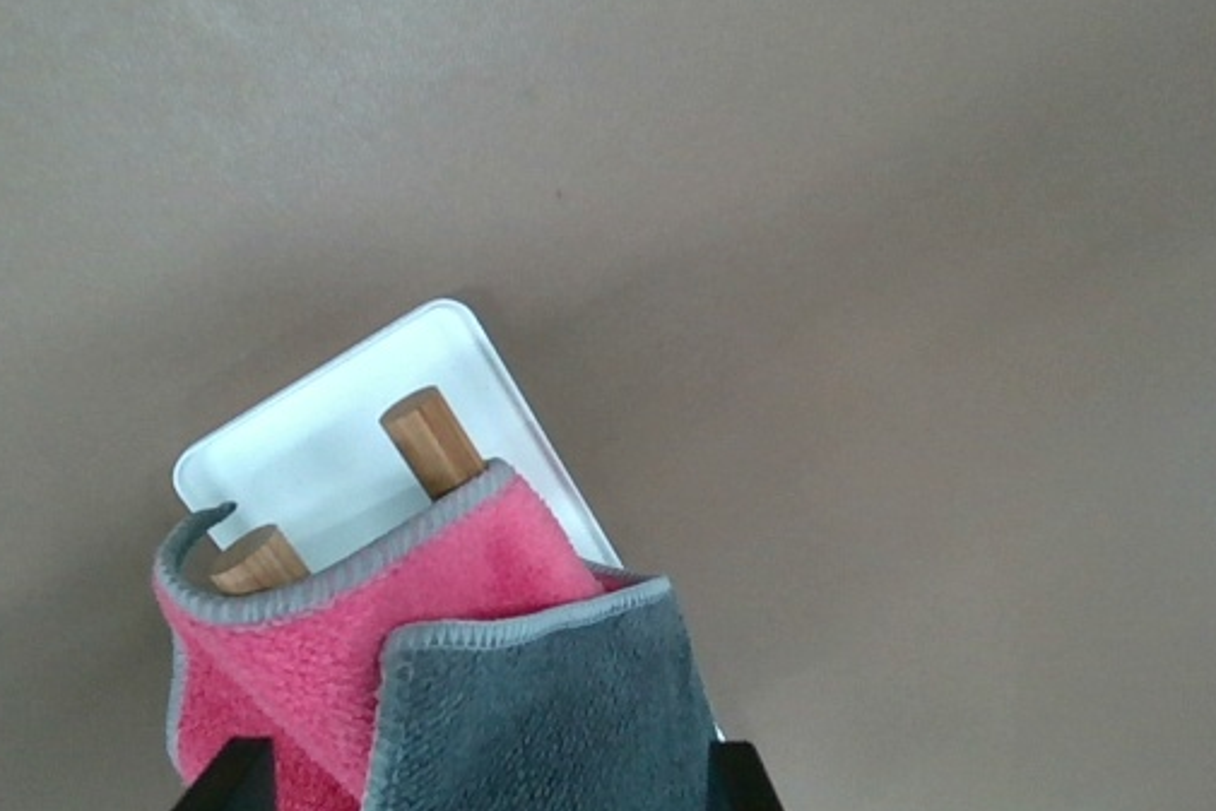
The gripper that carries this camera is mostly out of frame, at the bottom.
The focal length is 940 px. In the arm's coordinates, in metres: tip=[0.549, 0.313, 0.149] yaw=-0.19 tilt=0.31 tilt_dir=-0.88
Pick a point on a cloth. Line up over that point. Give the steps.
Cloth: pixel (545, 773)
Going straight down, the gripper lands at: (476, 720)
Error right in the image ≈ 0.015 m
Error up in the image ≈ -0.019 m
Image right, in the arm's axes = (cos(yaw), sin(yaw)) = (cos(-0.19), sin(-0.19)) = (0.982, -0.189)
Image up, in the arm's axes = (-sin(yaw), cos(yaw)) = (0.189, 0.982)
Move = error right × image right + error up × image up = 0.015 × (0.982, -0.189) + (-0.019) × (0.189, 0.982) = (0.011, -0.021) m
Goal = tip + move = (0.549, 0.313) + (0.011, -0.021) = (0.560, 0.292) m
Length of the move = √(0.011² + (-0.021)²) = 0.024 m
Lined up already (within 0.02 m)? 0.024 ≥ 0.02, so no
